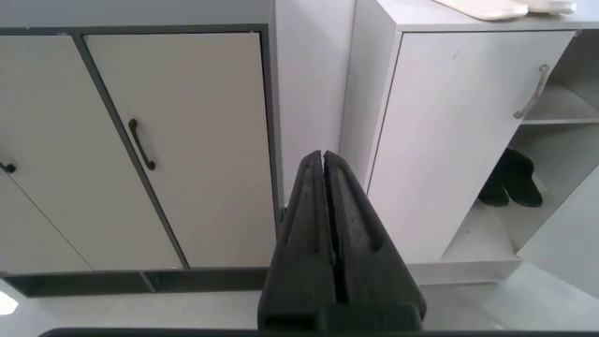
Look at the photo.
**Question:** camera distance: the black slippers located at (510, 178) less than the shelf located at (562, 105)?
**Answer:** no

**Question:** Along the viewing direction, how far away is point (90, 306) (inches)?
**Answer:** about 34.8 inches

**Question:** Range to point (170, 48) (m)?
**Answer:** about 0.438 meters

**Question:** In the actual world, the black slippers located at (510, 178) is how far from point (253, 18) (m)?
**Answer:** about 0.712 meters

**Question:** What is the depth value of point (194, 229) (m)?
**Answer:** about 0.701 meters

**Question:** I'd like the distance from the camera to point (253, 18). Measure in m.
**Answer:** about 0.451 meters

